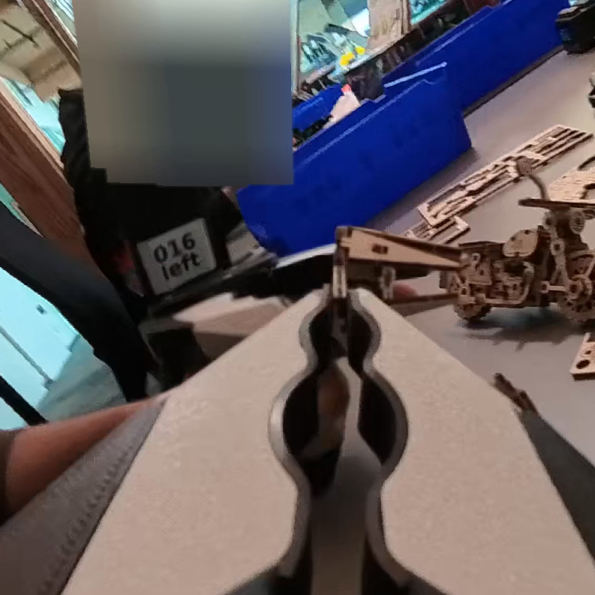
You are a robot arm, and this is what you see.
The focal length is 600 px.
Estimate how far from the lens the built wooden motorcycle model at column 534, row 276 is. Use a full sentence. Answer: The built wooden motorcycle model at column 534, row 276 appears at a camera distance of 32.8 cm.
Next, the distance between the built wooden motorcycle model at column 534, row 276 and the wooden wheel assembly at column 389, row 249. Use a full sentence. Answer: Going straight from the built wooden motorcycle model at column 534, row 276 to the wooden wheel assembly at column 389, row 249 covers 15.9 cm.
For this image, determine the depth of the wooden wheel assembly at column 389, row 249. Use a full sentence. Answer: From the lens, the wooden wheel assembly at column 389, row 249 is about 20.5 cm away.
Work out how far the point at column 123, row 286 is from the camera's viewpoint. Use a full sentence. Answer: The estimated depth of the point at column 123, row 286 from the camera is 36.4 cm.
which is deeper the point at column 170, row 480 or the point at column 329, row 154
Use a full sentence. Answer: In this photo, of the point at column 170, row 480 and the point at column 329, row 154, the more distant one is the point at column 329, row 154.
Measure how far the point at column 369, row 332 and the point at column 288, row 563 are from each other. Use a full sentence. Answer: The Euclidean distance from the point at column 369, row 332 to the point at column 288, row 563 measures 5.6 cm.
